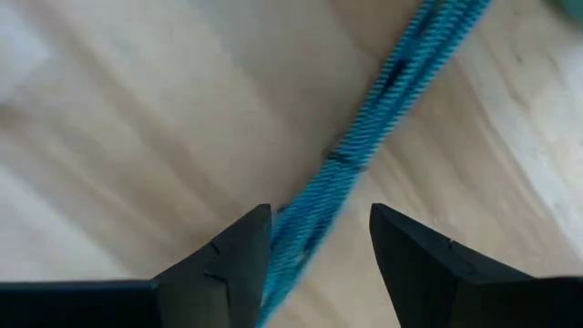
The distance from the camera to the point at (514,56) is 13.0 centimetres.
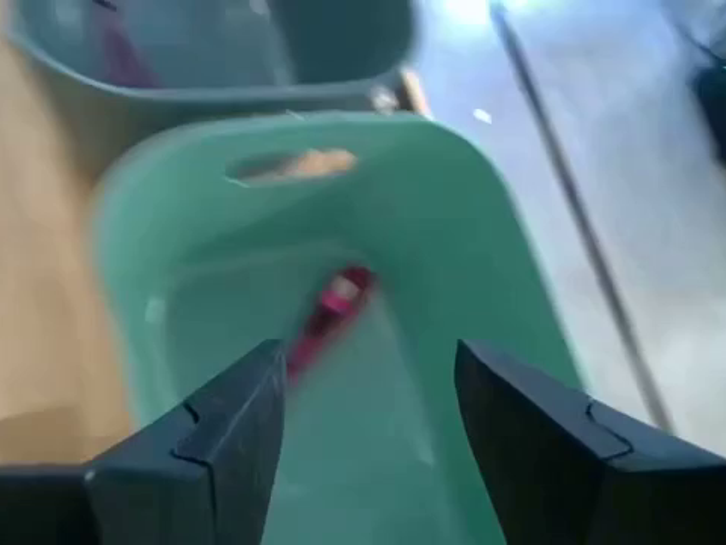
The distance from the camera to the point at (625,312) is 114.8 centimetres.
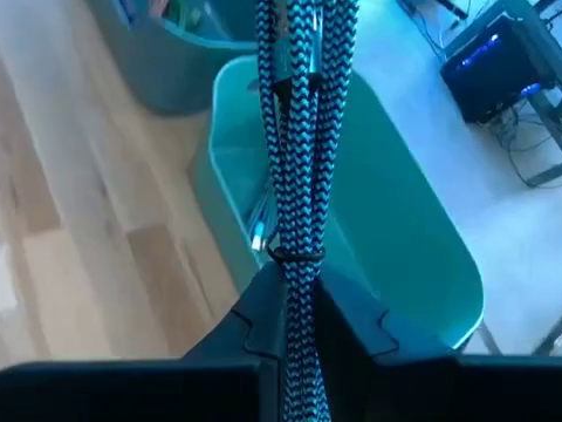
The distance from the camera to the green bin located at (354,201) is 42.5 centimetres.
